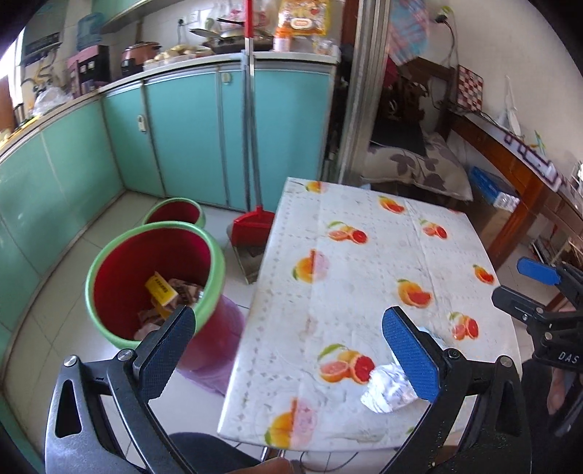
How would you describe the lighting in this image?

The scene is brightly and fairly evenly lit.

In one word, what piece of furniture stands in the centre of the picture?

Table

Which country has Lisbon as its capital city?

Portugal

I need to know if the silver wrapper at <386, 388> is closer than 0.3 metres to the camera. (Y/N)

Y

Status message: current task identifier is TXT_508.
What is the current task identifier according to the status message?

The current task identifier is TXT_508.

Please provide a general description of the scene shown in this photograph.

The photograph shows a domestic room with teal cabinets, a tiled floor and various household items on the surfaces. A table with a printed covering stands in the middle, and an open round tub holding discarded items is to its left. Black mechanical gripper parts are visible along the lower and right edges.

